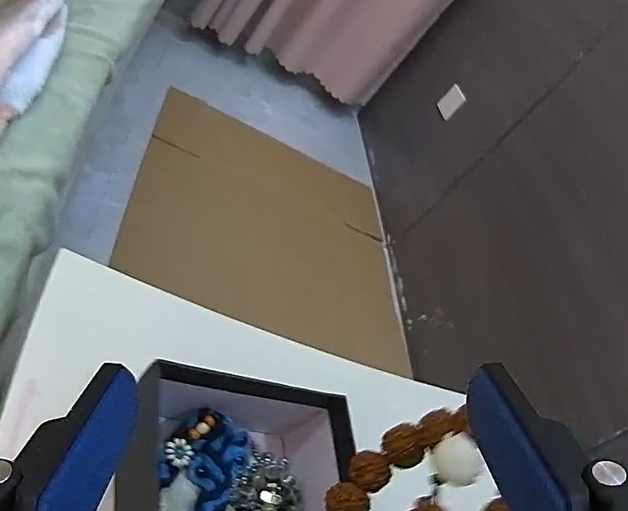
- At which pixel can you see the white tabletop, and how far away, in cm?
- <214, 336>, 30 centimetres
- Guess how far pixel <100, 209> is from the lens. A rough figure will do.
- Somewhere near 88 centimetres.
